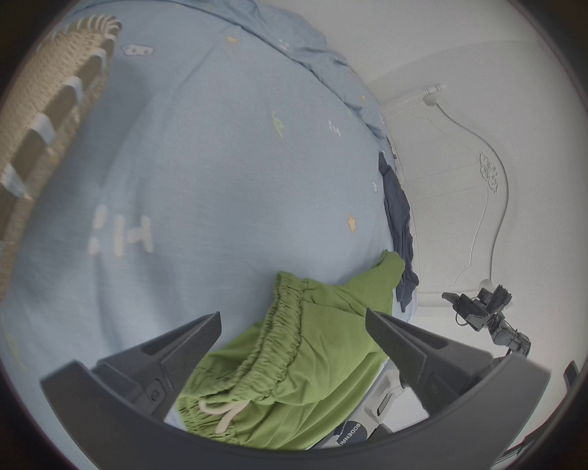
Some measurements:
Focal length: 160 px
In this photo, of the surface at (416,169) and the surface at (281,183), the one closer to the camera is the surface at (281,183).
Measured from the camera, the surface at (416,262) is 76 cm away.
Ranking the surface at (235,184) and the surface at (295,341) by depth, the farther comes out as the surface at (235,184).
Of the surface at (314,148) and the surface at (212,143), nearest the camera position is the surface at (212,143).
